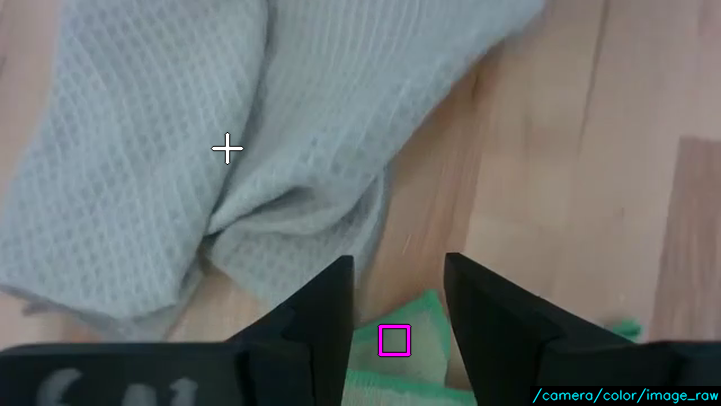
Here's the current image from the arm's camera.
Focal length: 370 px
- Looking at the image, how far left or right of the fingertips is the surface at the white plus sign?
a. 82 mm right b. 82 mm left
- b
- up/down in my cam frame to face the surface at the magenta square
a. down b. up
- a
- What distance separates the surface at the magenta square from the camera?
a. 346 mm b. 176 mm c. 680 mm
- b
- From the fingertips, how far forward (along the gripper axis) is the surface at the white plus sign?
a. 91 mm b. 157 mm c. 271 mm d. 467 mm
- a
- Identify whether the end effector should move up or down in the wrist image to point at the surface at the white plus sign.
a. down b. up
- b
